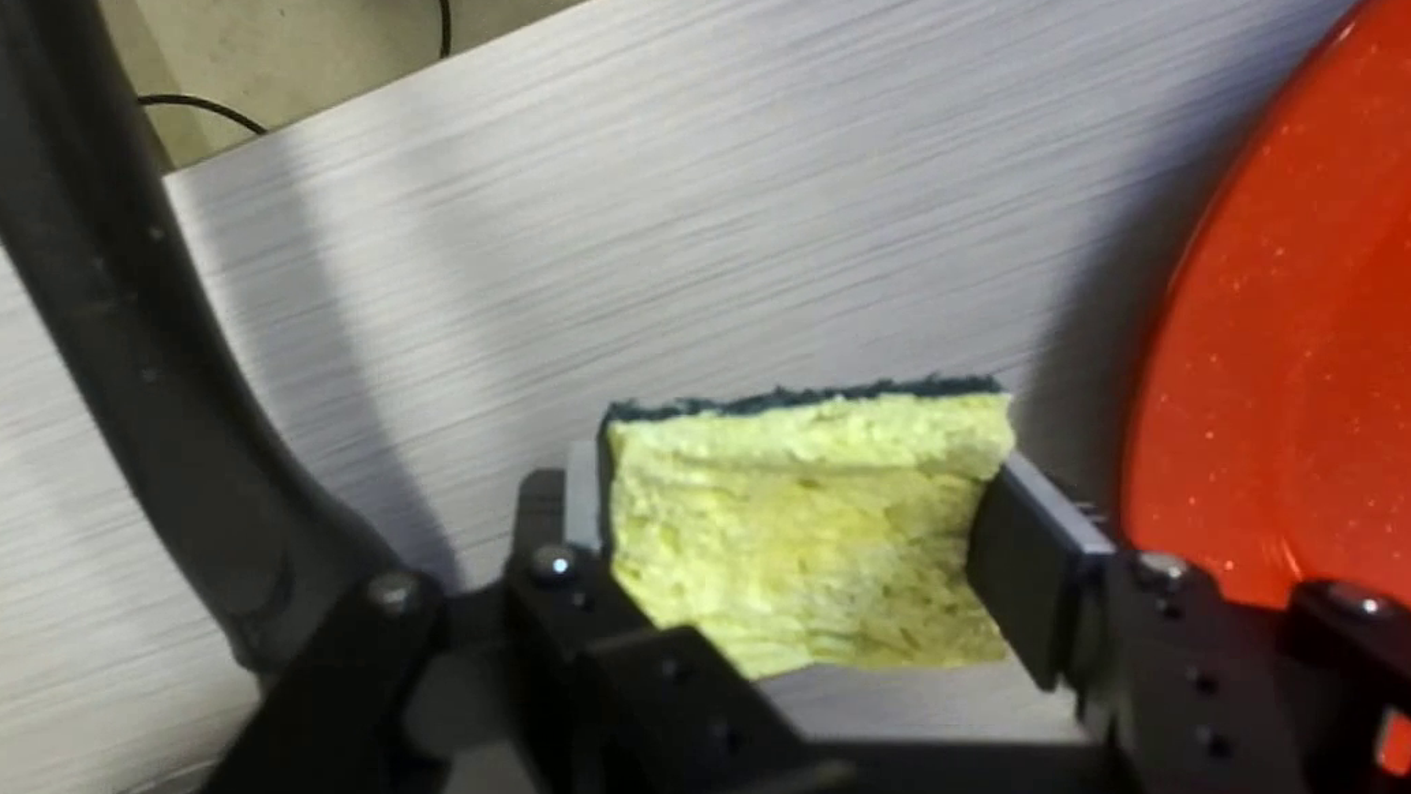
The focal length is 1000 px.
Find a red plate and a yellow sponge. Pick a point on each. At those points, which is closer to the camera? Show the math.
Red plate: pixel (1297, 459), depth ≈ 23.0 cm
Yellow sponge: pixel (793, 497), depth ≈ 15.7 cm
Compare the depths: 15.7 < 23.0
Closer to the camera: yellow sponge
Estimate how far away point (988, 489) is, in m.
0.157
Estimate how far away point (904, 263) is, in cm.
23.0
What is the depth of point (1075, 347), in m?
0.233
